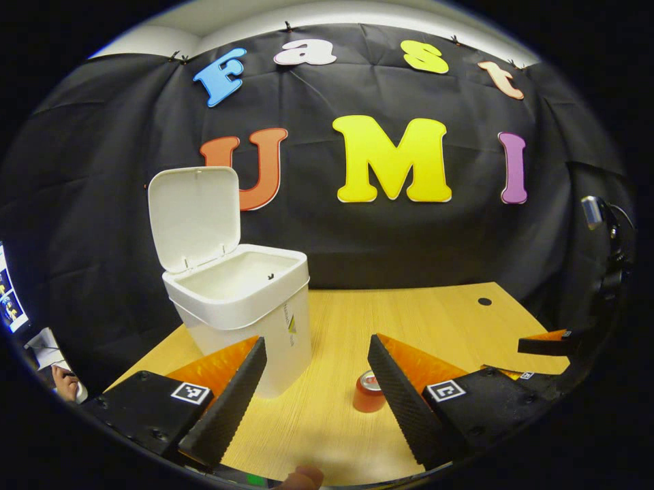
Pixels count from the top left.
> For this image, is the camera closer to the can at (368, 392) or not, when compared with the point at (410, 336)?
Yes
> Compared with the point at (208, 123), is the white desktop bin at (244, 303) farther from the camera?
No
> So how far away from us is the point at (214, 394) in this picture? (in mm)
64 mm
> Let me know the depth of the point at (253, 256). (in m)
0.41 m
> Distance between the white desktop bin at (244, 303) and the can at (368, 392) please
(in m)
0.23 m
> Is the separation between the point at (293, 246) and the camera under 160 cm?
Yes
